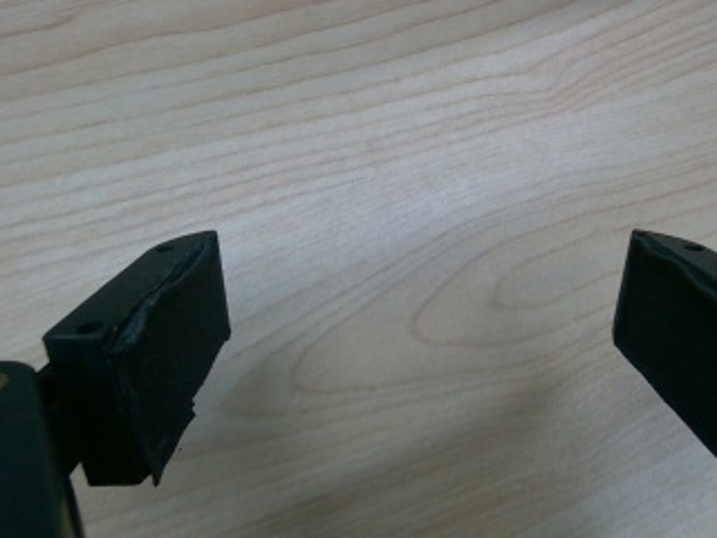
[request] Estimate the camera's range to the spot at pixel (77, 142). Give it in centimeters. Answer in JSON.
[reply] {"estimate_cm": 13.3}
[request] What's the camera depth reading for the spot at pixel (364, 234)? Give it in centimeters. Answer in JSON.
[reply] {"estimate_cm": 12.4}
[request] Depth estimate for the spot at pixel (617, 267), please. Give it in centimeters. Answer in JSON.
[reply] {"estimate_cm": 12.2}
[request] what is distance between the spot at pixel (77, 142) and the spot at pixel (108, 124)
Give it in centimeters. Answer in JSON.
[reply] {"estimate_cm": 0.9}
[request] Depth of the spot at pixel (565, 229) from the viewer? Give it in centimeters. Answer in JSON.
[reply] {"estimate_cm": 12.6}
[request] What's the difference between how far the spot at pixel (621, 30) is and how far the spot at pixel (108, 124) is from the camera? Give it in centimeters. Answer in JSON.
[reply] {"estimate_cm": 2.1}
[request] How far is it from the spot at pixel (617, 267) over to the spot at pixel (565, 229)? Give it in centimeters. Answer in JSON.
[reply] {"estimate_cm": 1.6}
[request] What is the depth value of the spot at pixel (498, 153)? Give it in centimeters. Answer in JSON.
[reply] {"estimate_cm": 13.5}
